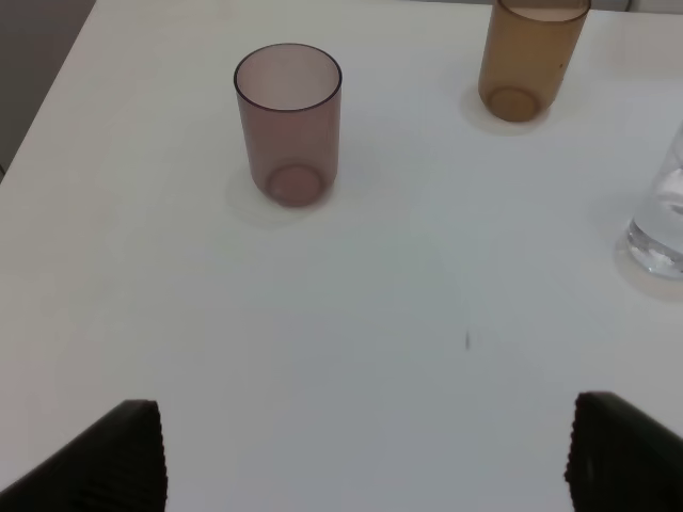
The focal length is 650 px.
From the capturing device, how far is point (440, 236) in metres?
0.43

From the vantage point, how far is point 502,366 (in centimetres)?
37.0

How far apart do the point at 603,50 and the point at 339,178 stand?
0.922 feet

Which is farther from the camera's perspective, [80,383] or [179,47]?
[179,47]

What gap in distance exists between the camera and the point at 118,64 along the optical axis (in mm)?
549

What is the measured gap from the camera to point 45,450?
33.6cm

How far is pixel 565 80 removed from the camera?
1.780ft

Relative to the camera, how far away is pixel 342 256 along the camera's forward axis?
420mm

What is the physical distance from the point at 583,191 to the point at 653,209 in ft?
0.20

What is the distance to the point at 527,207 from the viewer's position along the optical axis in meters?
0.45

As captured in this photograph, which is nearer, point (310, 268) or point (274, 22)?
point (310, 268)

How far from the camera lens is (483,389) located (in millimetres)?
360

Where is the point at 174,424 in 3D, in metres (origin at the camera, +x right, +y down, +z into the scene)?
(-0.088, 0.091, 0.345)

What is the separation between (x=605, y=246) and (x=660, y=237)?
0.03 meters

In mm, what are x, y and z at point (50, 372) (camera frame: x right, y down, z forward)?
(-161, 67, 364)

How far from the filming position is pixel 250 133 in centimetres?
39.4

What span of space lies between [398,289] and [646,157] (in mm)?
226

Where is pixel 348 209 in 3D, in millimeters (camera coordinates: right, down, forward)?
(6, -29, 446)

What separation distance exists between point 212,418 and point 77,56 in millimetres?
364

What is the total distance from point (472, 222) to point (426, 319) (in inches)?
3.45
